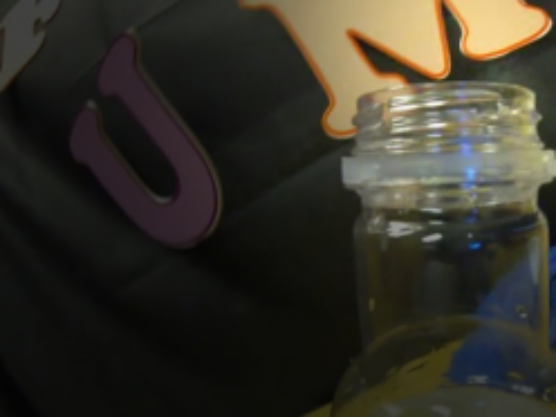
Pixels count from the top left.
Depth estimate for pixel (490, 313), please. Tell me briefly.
Around 0.069 m.
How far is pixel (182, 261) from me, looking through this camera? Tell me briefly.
Maybe 0.577 m.
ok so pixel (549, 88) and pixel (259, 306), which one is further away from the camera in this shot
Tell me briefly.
Pixel (259, 306) is the more distant one.
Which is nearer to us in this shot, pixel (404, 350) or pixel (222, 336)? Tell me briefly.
Going with pixel (404, 350).
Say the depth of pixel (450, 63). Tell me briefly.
Its depth is about 0.462 m.
